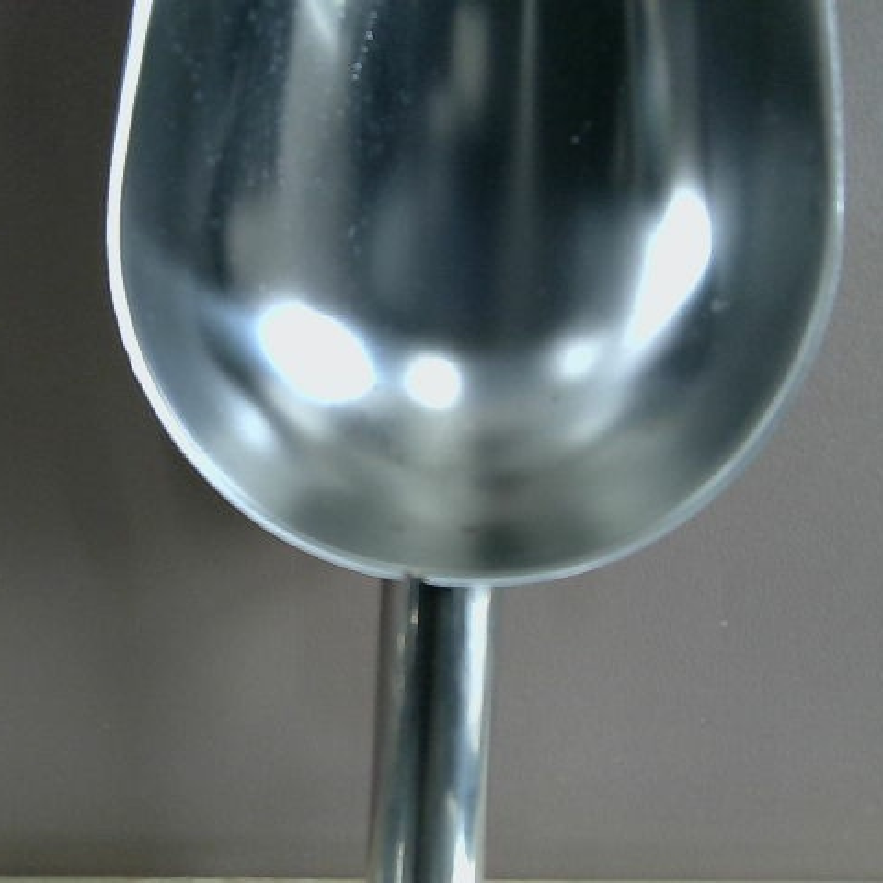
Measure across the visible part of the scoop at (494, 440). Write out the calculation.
True size: about 8.2 cm
Edge pixels: (175, 440), (762, 440)
Apparent size = 762 - 175 = 587 px
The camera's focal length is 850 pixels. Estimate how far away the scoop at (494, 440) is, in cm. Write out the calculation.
Depth = focal length * true size / apparent size = 850 * 8.2 / 587 = 11.9 cm
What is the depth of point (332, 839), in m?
0.196
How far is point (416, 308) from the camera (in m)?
0.127
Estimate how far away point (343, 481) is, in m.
0.121
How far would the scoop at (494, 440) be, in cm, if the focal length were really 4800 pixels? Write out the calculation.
Depth = focal length * true size / apparent size = 4800 * 8.2 / 587 = 67.1 cm
